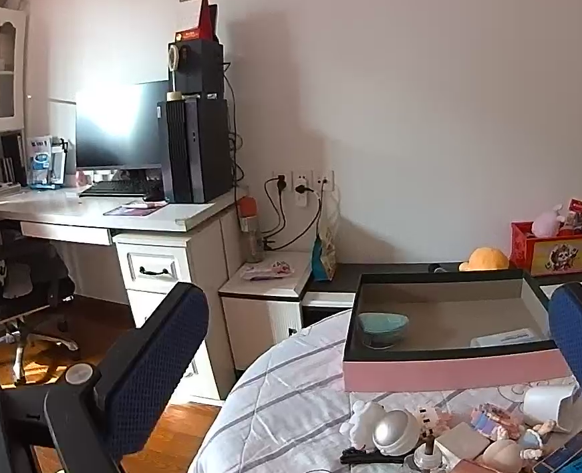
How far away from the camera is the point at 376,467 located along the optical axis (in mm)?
348

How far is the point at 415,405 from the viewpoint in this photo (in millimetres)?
429

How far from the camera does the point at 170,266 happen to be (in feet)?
4.27

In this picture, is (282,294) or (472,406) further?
(282,294)

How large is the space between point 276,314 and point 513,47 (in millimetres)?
1368

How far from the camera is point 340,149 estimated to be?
5.269ft

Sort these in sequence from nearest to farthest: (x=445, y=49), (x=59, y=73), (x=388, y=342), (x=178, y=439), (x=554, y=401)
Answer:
(x=554, y=401) → (x=388, y=342) → (x=178, y=439) → (x=445, y=49) → (x=59, y=73)

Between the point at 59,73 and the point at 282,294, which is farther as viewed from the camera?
the point at 59,73

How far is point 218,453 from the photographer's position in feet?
1.27

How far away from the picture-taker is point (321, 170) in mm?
1646

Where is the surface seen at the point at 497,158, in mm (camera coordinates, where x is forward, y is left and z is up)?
(1460, -811, 297)

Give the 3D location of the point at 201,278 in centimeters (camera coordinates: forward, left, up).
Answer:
(135.6, 30.1, -14.4)

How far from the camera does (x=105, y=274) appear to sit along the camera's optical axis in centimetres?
217.8

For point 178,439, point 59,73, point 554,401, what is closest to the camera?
point 554,401

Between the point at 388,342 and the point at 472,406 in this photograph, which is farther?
the point at 388,342

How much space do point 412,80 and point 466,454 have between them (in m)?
1.44

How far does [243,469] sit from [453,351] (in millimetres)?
263

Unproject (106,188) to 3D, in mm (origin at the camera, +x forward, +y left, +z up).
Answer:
(1744, 850, 182)

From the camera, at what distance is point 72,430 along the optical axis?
0.06m

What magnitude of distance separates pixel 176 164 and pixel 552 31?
1.56 metres

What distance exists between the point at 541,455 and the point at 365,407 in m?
0.18

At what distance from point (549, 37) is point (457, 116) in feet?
1.75

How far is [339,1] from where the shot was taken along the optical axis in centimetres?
144.5
